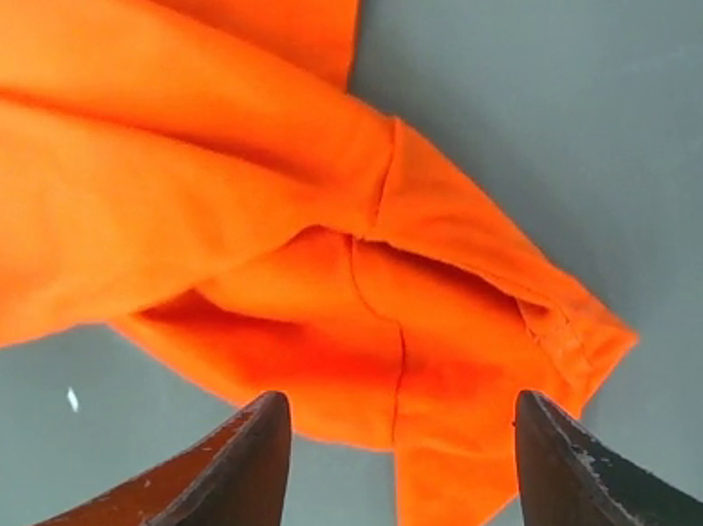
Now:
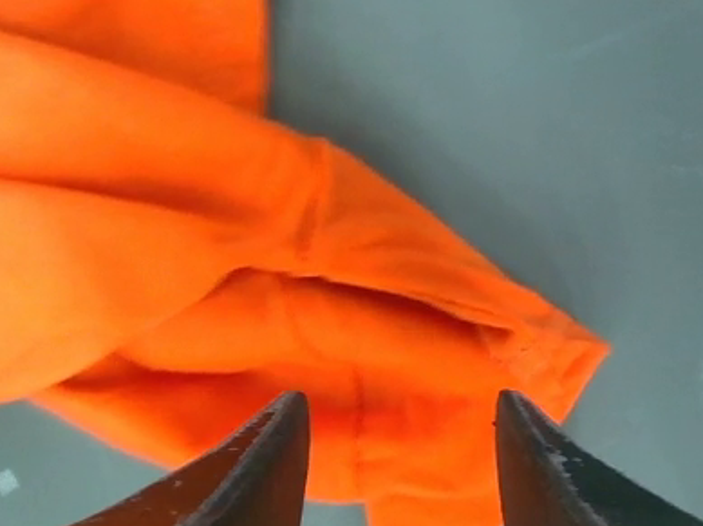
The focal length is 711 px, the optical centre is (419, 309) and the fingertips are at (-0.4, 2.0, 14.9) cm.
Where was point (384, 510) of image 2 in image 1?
[411, 461]
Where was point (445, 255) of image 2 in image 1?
[496, 235]
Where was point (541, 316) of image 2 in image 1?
[577, 300]
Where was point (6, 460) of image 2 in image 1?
[81, 377]
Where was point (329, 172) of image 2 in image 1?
[401, 149]
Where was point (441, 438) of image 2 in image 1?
[474, 401]
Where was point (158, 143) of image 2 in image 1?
[253, 106]
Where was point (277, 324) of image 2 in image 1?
[340, 280]
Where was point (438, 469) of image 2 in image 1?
[467, 429]
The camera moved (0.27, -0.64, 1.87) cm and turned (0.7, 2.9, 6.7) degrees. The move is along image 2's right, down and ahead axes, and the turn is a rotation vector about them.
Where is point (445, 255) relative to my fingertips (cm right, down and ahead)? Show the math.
Match in image 1: (496, 235)
Lens distortion: small
With the camera's turn undone = (496, 235) rotated by (-0.7, -2.9, -6.7) degrees = (451, 238)
Shift in y = 238 - 255 = -17 px
Pixels from centre = 238 - 309 = -71 px
Depth = (focal length × move down - pixels from centre × move ahead) / shift = (711 × (-0.64) - (-71) × 1.87) / (-17) = (-455.04 - (-132.77)) / (-17) = -322.27 / (-17) = 19.0 cm
Right of the camera = (x - centre x) × depth / focal length = (445 - 419) × 19.0 / 711 = 0.7 cm
Down from the camera = (y - centre y) × depth / focal length = (255 - 309) × 19.0 / 711 = -1.4 cm
Offset = (right, down, depth) - fingertips = (0.7, -1.4, 19.0) - (-0.4, 2.0, 14.9) = (1.1, -3.4, 4.1) cm
Would closing now pinch that exact spot? no
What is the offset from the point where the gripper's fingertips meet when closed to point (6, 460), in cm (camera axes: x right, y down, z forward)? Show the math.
Match in image 1: (81, 377)
Lens distortion: too large to triangulate
Depth by eye ≈ 24.1 cm
Right of the camera ≈ -14.2 cm
Down from the camera ≈ 5.2 cm
Offset = (right, down, depth) - fingertips = (-14.2, 5.2, 24.1) - (-0.4, 2.0, 14.9) = (-13.8, 3.2, 9.2) cm
Would closing now pinch that exact spot? no
